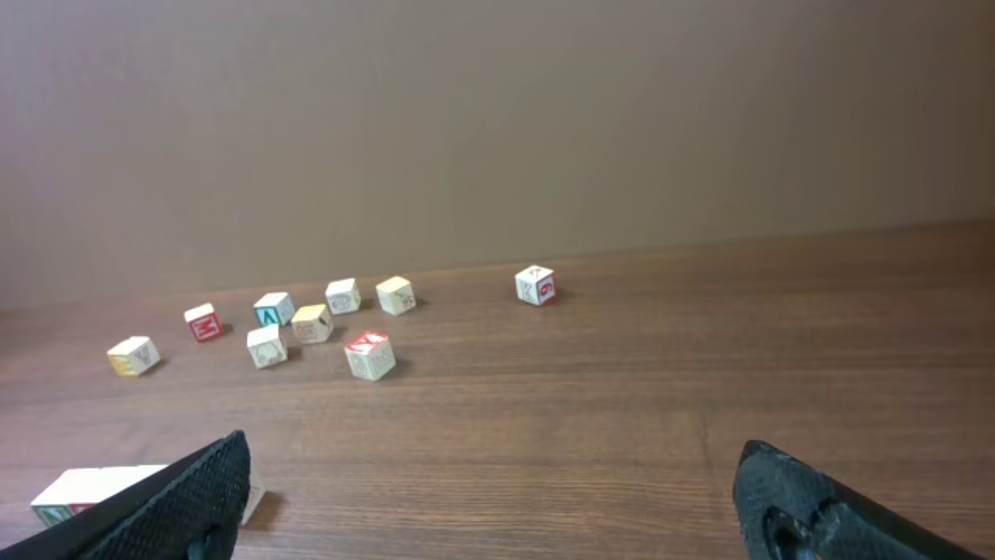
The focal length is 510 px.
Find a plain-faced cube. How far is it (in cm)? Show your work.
Location: (534, 280)
Edges: (516, 288), (554, 281)
Span in the image = √((554 − 516)² + (288 − 281)²) = 39 px
Physical span ≈ 4.1 cm
Depth = focal length × physical span ÷ span in the image = 510 × 4.1 ÷ 39 = 53.6 cm
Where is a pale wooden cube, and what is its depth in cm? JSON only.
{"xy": [395, 294], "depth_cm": 55.4}
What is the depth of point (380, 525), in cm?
31.2
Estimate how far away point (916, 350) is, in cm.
37.4
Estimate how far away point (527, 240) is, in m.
0.629
